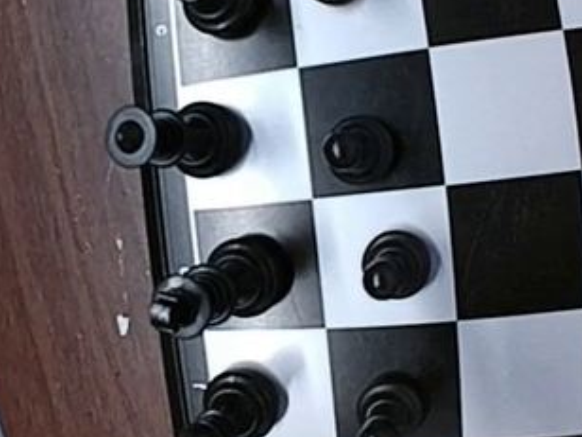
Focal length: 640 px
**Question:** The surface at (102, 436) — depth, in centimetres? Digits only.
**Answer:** 19.9

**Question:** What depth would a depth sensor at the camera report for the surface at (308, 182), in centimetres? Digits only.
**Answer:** 15.2

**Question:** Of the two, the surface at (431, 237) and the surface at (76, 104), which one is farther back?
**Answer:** surface at (76, 104)

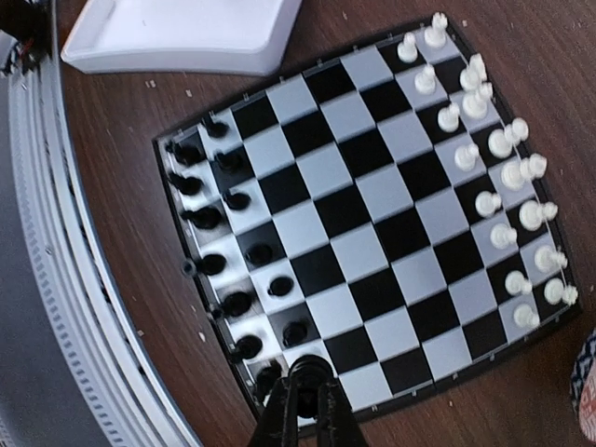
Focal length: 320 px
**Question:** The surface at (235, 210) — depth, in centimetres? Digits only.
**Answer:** 23.1

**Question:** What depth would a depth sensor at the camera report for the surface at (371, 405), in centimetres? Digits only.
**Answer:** 20.5

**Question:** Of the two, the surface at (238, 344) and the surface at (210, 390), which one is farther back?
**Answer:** surface at (210, 390)

